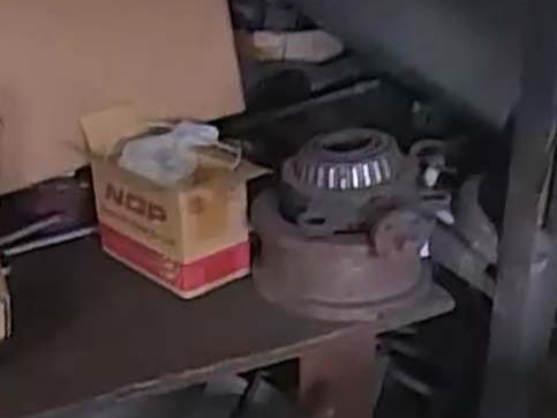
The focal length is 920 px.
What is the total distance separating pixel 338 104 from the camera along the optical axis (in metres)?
1.664

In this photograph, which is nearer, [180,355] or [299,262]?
[180,355]

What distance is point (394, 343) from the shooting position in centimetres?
155.3

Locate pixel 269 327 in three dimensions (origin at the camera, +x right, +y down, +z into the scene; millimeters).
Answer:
(-11, 137, 1069)

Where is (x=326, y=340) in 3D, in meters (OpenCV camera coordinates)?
(0.056, 0.155, 1.099)

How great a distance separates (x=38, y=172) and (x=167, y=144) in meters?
0.192

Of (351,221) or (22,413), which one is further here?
(351,221)

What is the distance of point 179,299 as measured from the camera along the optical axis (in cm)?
114.3

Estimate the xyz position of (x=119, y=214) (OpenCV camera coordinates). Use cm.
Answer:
(-21.1, 0.7, 121.0)

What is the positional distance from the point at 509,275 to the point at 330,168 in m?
0.239

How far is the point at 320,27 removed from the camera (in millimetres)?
1856

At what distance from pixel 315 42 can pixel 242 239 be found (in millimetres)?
787

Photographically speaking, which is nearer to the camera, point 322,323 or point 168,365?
point 168,365

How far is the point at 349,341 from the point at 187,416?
0.508m

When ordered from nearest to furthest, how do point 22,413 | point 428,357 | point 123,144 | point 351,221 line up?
1. point 22,413
2. point 351,221
3. point 123,144
4. point 428,357

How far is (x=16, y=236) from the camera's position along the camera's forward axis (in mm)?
1291

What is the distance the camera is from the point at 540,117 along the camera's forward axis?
1.170m

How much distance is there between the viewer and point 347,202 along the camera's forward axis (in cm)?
108.3

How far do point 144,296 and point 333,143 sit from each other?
0.304m

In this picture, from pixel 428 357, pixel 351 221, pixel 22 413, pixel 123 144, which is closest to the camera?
pixel 22 413

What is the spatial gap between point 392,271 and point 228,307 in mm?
204

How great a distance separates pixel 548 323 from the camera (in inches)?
46.50

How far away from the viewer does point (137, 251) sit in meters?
1.199
